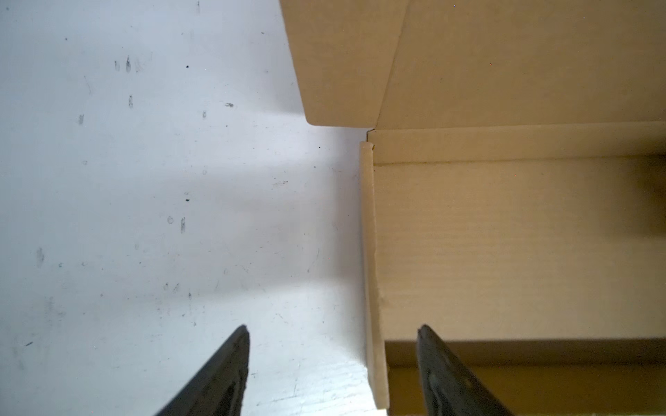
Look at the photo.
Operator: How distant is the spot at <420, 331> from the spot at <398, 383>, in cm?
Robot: Roughly 11.4cm.
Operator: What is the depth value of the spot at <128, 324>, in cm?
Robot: Roughly 17.1cm.
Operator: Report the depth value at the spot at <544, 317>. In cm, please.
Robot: Roughly 20.5cm.
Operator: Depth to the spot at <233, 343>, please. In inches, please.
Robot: Roughly 3.2in.
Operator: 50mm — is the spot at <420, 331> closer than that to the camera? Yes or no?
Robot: No.
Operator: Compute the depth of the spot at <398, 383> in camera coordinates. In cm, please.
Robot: Roughly 17.3cm.
